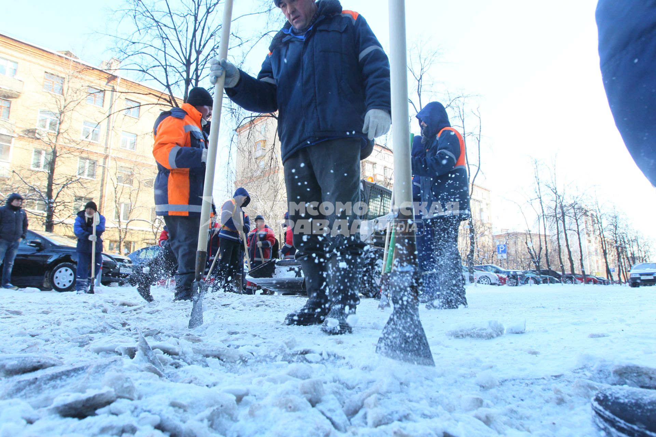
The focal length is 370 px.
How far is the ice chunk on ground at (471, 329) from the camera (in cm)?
171.7
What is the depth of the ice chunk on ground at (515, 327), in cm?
179.2
